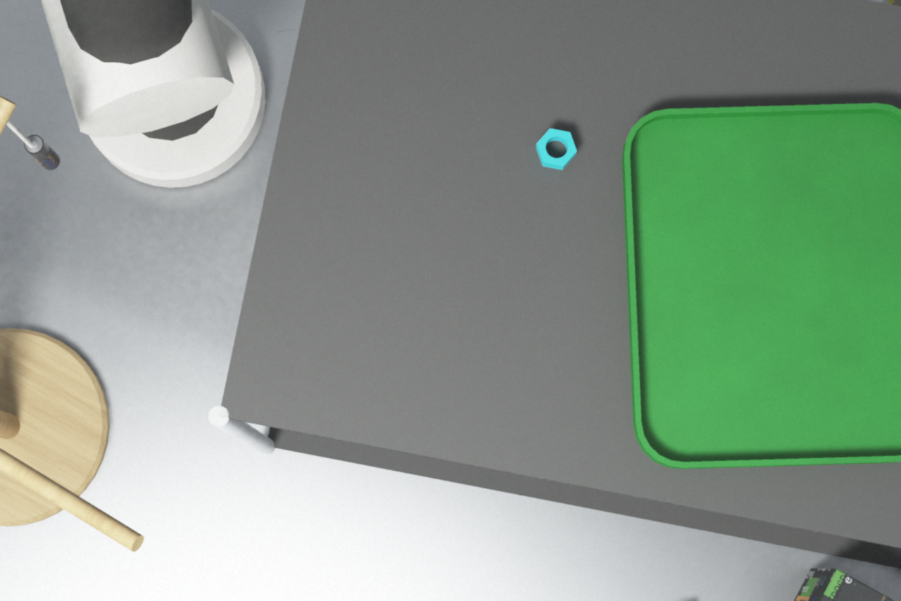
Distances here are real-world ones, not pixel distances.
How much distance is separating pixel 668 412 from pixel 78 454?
1.499ft

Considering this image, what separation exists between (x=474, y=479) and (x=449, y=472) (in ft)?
0.057

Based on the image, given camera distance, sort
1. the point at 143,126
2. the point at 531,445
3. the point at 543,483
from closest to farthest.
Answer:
the point at 531,445
the point at 143,126
the point at 543,483

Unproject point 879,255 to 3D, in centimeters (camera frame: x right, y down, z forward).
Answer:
(23.4, -2.4, 102.2)

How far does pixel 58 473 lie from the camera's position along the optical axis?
1272mm

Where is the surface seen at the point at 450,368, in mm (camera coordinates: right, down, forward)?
(0, 37, 1016)

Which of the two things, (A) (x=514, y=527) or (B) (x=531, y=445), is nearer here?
(B) (x=531, y=445)

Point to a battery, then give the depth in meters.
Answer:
[43,153], 1.017 meters

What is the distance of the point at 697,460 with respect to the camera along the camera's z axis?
1007mm

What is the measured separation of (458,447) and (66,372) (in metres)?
0.382

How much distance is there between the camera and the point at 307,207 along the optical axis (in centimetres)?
102.8

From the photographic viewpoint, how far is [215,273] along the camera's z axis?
130.5 cm

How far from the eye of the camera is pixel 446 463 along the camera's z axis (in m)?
1.279

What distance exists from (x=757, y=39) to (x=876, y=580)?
16.84 inches

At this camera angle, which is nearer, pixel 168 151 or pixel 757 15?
pixel 757 15

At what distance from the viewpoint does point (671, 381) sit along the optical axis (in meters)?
1.013

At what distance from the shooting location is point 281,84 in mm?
1324

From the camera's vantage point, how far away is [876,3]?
104.5cm
